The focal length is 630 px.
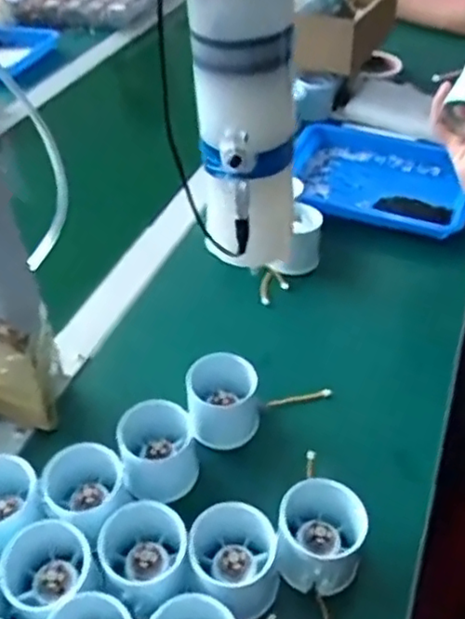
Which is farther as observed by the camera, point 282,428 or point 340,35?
point 340,35

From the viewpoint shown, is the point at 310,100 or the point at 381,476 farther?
the point at 310,100

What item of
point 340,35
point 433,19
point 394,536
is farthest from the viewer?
point 433,19

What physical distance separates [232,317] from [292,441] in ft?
0.451

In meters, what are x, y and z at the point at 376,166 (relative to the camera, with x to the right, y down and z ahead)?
(0.180, -0.179, 0.782)

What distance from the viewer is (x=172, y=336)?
0.593 meters

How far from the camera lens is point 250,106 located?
33.3 cm

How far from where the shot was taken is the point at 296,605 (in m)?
0.408

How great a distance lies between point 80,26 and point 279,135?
3.390 ft

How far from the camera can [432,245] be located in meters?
0.675

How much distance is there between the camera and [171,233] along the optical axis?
1.888 feet

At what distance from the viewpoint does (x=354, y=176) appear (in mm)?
772

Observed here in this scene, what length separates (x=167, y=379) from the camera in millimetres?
597

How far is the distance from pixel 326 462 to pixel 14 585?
255 millimetres

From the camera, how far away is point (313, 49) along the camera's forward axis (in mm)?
835

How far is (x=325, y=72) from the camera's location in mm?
862

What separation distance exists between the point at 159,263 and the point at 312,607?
0.312 meters

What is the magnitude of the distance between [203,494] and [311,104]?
1.956ft

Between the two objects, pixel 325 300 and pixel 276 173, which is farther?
pixel 325 300

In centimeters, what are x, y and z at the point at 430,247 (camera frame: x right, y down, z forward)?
(21.2, -6.7, 67.5)

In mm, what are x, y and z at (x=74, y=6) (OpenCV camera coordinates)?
(-322, -619, 1242)

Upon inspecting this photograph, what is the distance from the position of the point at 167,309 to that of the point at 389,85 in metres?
0.593

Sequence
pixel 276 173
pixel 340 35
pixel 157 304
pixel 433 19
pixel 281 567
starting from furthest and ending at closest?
pixel 433 19 > pixel 340 35 > pixel 157 304 > pixel 281 567 > pixel 276 173
